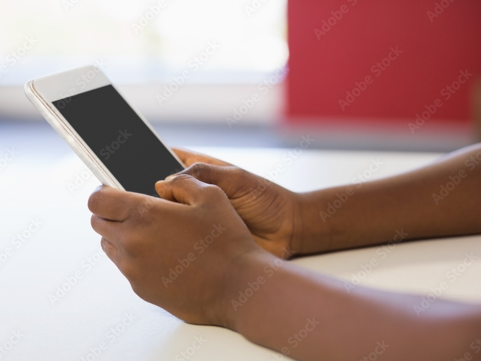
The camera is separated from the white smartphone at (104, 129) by 56.1cm.
